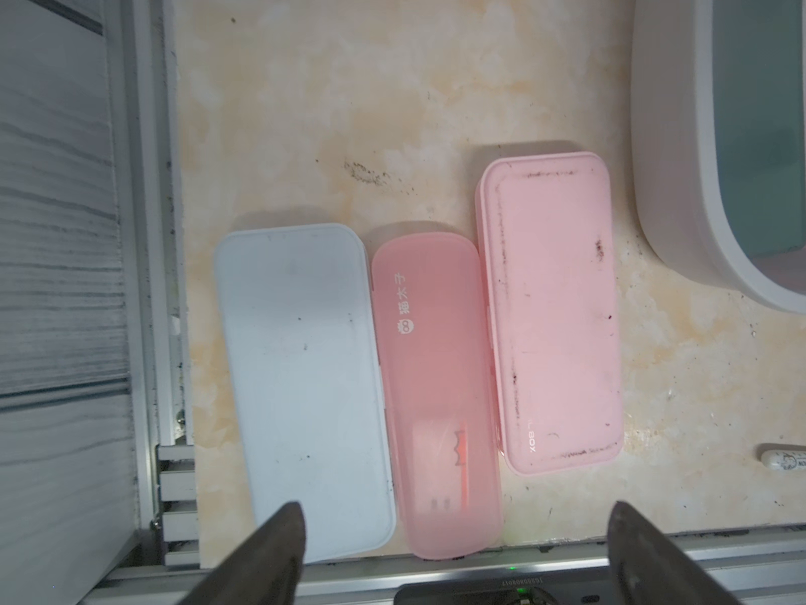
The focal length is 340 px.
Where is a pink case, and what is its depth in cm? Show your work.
Pixel: (543, 213)
Opposite edges: (490, 319), (616, 308)
Size in pixels = √((616 − 490)² + (319 − 308)²) = 126 px
Real size ≈ 8.7 cm
Depth = focal length × real size ÷ size in pixels = 340 × 8.7 ÷ 126 = 23.5 cm
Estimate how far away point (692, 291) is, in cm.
26.8
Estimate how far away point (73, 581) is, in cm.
22.3
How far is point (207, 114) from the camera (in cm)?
22.2
